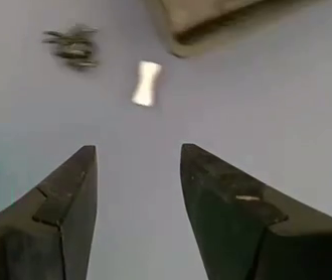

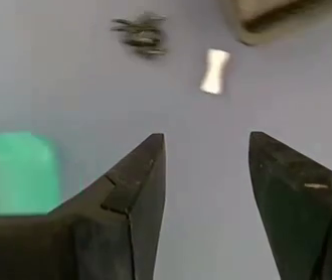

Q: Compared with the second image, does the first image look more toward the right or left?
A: right
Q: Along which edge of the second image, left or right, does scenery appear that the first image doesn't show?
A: left
